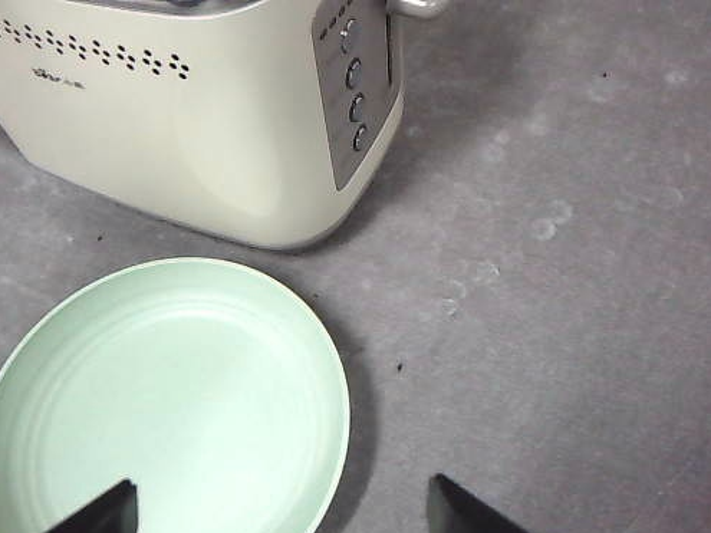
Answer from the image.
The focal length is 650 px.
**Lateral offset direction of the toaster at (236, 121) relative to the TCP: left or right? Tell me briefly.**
The toaster at (236, 121) is positioned to the gripper's left.

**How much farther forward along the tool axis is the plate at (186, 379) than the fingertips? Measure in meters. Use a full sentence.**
The forward offset of the plate at (186, 379) from the gripper's fingertips along the approach axis is 0.231 m.

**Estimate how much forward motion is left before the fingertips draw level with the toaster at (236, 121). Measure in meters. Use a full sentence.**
Counting only the direction the gripper points, the toaster at (236, 121) is ahead of the jaw tips by 0.206 m.

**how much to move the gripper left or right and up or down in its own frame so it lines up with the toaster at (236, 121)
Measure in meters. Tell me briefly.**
Shift 0.021 m left and 0.059 m up.

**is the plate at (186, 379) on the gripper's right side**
nope

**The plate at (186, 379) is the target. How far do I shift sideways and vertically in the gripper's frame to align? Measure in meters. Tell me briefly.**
It's 0.055 m left and 0.081 m down.

